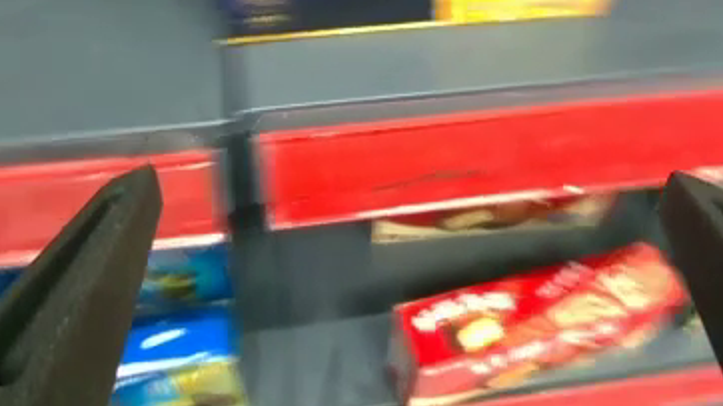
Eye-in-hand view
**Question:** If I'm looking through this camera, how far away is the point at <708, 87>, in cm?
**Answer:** About 23.9 cm.

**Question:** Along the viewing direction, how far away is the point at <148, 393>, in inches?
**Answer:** The depth is 18.5 in.

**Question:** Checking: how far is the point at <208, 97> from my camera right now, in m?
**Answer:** The point at <208, 97> sits about 0.224 m away.

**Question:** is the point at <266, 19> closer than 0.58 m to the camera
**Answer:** Yes.

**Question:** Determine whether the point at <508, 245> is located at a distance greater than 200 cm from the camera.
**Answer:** No.

